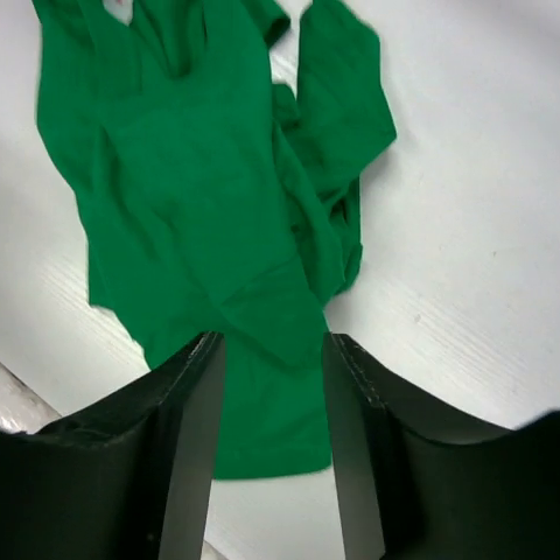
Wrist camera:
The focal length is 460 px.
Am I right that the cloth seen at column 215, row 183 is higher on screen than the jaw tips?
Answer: Yes.
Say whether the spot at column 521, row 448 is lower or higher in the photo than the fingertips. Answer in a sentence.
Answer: The spot at column 521, row 448 is lower in the photo.
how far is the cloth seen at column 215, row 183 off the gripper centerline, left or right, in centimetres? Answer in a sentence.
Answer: The side-to-side move that centers the gripper on the cloth seen at column 215, row 183 is 3.3cm left.
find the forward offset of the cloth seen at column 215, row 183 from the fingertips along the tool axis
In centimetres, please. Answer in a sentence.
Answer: To be level with the cloth seen at column 215, row 183, the gripper must still advance 12.5cm.
